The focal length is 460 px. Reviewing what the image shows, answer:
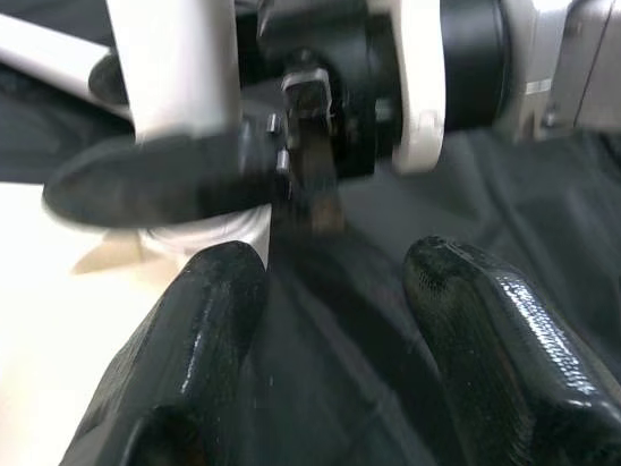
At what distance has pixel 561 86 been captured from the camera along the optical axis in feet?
0.407

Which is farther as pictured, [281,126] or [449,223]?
[449,223]

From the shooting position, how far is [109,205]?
0.398 feet

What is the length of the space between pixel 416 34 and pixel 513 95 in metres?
0.035

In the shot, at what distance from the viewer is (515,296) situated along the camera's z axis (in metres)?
0.067

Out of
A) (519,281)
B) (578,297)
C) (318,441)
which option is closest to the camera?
(519,281)

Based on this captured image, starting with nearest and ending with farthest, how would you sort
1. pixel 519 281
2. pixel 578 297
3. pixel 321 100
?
pixel 519 281 → pixel 321 100 → pixel 578 297

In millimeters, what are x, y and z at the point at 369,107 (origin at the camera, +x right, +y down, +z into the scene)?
(15, -32, 117)

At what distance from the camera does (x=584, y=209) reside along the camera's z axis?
27.7 cm

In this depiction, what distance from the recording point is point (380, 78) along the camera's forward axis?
4.54 inches

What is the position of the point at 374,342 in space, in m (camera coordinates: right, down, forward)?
(0.027, 0.047, 0.197)

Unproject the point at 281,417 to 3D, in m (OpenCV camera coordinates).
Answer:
(-0.011, 0.069, 0.172)

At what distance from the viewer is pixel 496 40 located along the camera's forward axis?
0.391ft

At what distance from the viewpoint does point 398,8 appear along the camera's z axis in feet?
0.361

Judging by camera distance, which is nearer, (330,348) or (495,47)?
(495,47)

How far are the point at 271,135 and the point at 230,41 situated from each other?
4.4 cm

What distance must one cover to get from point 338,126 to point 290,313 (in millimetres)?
107

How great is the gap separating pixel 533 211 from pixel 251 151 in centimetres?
21.0

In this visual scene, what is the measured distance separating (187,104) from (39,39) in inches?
7.13

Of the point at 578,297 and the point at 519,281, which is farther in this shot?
the point at 578,297

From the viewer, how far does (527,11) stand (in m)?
0.113

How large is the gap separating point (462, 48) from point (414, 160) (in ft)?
0.101

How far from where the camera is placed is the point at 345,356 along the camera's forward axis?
0.192m
